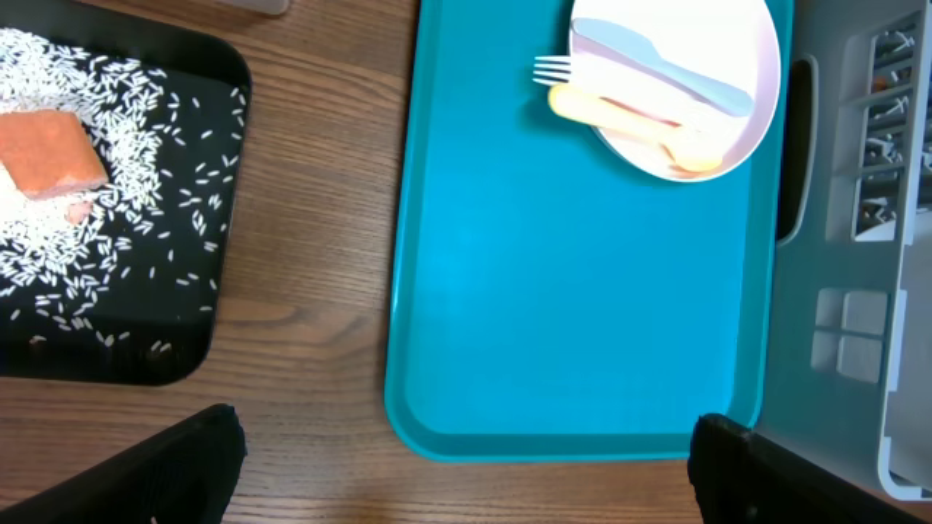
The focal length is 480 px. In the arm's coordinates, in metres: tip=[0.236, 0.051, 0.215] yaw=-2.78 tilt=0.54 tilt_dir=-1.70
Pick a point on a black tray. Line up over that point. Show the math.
Black tray: pixel (150, 307)
Going straight down, the gripper lands at: (373, 316)
Gap right in the picture ~ -0.128 m
Gap up in the picture ~ 0.008 m
Picture right, in the arm's axes = (cos(yaw), sin(yaw)) = (cos(-2.78), sin(-2.78)) = (-0.935, -0.354)
Picture up, in the arm's axes = (-sin(yaw), cos(yaw)) = (0.354, -0.935)
Move = gap right * picture right + gap up * picture up = -0.128 * (-0.935, -0.354) + 0.008 * (0.354, -0.935) = (0.123, 0.038) m
Goal = tip + move = (0.236, 0.051) + (0.123, 0.038) = (0.359, 0.089) m
Distance to move = sqrt(0.123**2 + 0.038**2) = 0.129 m
Lined up already (within 0.02 m)? 0.129 >= 0.02, so no
